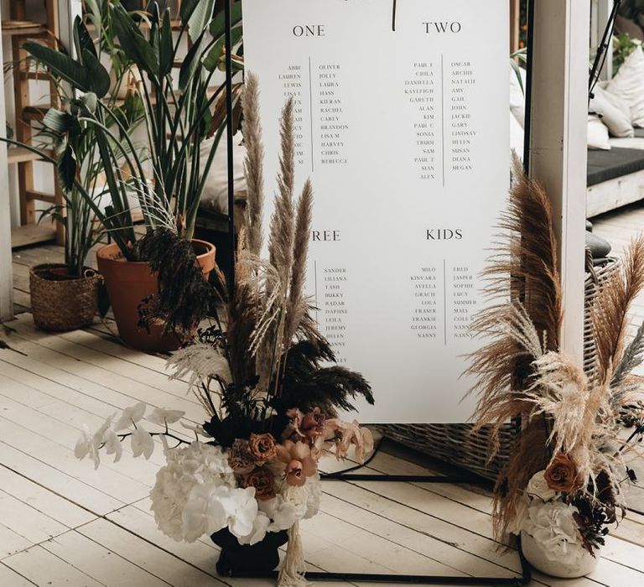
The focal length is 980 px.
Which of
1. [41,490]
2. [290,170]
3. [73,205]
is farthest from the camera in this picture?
[73,205]

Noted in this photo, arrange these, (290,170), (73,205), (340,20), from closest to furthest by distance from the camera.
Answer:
(290,170) → (340,20) → (73,205)

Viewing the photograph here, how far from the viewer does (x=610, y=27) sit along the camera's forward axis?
8.06 ft

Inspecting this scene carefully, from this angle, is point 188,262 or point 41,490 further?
point 41,490

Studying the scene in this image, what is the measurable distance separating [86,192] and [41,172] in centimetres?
194

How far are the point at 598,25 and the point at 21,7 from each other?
4.51 meters

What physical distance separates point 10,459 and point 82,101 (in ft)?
4.15

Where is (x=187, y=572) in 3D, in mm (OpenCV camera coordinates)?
(-318, 659, 2314)

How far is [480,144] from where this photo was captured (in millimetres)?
2359

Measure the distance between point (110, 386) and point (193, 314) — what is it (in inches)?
62.1

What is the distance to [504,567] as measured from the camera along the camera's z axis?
2318 millimetres

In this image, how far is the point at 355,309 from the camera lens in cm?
244

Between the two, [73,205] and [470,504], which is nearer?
[470,504]

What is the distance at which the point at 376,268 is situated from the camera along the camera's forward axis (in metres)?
2.43

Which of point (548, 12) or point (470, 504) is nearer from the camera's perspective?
point (548, 12)

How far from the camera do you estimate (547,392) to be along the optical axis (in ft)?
7.07

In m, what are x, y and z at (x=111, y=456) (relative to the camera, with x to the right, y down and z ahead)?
(-0.63, 0.49, 2.94)

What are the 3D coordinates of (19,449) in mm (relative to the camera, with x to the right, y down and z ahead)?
(-936, 482, 3031)

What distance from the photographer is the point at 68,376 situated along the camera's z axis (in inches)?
143

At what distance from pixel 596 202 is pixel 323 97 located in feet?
12.5

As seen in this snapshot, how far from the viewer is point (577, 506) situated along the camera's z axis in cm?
217

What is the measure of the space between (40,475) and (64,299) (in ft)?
4.31

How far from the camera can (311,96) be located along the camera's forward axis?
7.72 ft
